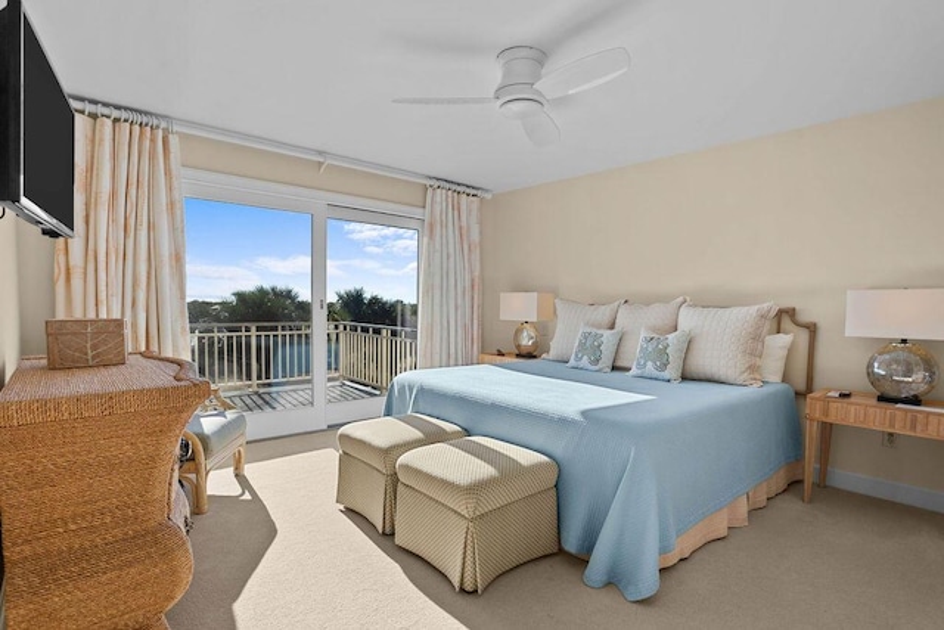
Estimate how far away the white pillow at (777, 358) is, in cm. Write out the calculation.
Edge pixels: (781, 333), (767, 383)
Actual size ≈ 33.6 cm
Apparent size = √((781 − 767)² + (383 − 333)²) = 52 px
Focal length ≈ 500 px
Depth = focal length × actual size / apparent size = 500 × 33.6 / 52 = 323.1 cm
